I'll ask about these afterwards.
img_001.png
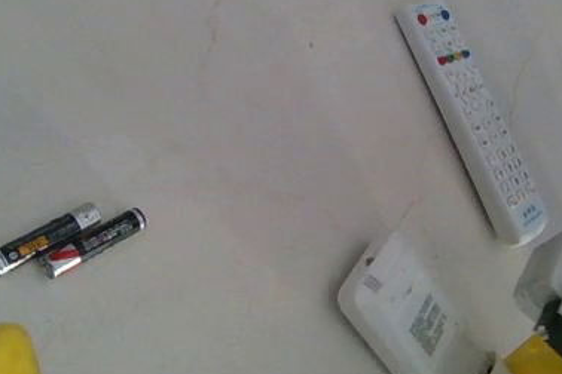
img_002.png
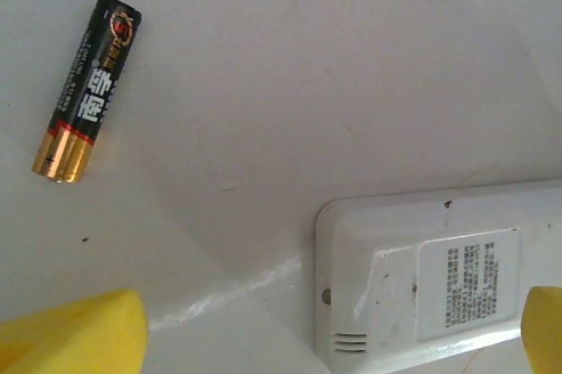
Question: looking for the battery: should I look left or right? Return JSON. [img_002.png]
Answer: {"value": "left"}

